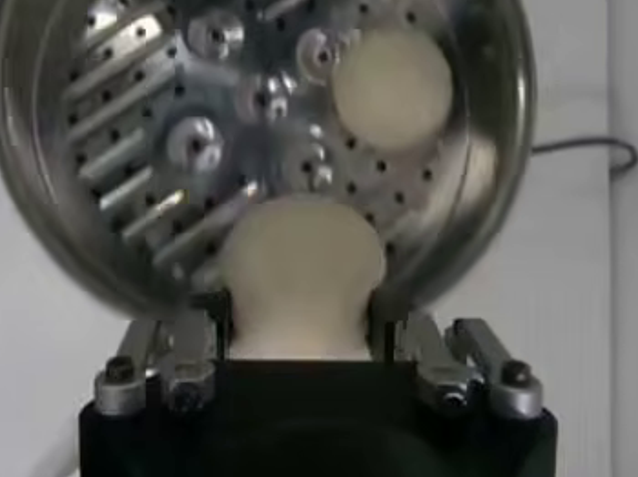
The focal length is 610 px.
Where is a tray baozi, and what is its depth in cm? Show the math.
Location: (389, 84)
Opposite edges: (392, 26), (392, 152)
Size in pixels = 152 - 26 = 126 px
Physical size: about 7.7 cm
Depth = focal length * physical size / size in pixels = 610 * 7.7 / 126 = 37.3 cm
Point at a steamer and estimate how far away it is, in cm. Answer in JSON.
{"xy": [72, 26], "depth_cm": 37.9}
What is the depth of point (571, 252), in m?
0.544
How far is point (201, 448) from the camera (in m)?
0.131
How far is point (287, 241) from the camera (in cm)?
23.6
